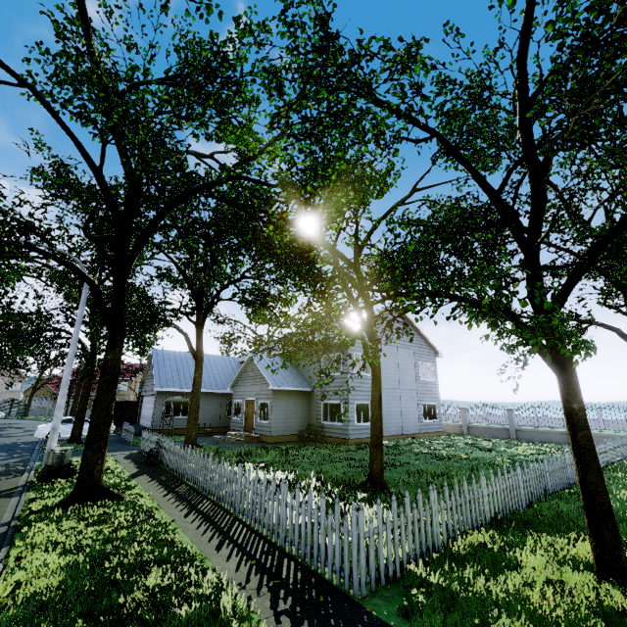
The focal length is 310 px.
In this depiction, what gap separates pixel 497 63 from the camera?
10.8 metres

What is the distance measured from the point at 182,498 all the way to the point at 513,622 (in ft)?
26.0

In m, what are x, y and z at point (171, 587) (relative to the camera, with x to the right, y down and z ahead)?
(-2.08, 4.03, 4.61)

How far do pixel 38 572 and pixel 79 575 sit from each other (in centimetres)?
60

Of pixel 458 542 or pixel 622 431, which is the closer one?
pixel 458 542

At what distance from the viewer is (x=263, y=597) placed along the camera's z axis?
445cm

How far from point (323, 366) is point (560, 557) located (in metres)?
16.2

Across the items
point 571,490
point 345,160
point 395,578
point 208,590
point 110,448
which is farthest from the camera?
point 110,448

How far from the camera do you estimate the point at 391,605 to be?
4.32 m

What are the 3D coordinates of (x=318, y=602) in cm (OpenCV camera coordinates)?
(8, 402, 437)

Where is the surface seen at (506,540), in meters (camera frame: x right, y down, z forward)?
(3.73, 4.40, 6.08)

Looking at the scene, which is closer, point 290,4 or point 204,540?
point 290,4

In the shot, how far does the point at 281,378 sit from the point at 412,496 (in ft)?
44.6

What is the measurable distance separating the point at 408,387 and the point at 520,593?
18718mm

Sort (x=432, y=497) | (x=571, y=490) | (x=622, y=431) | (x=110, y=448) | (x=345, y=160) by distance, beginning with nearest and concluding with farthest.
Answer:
(x=432, y=497) → (x=345, y=160) → (x=571, y=490) → (x=110, y=448) → (x=622, y=431)

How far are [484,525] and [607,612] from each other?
2.61 metres

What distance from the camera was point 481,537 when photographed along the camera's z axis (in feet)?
20.5

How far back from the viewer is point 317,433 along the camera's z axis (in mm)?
20422

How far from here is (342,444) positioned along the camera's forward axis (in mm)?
18016

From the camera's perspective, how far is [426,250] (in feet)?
29.1

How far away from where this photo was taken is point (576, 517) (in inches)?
291

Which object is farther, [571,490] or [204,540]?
[571,490]

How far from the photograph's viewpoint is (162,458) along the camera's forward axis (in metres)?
13.1
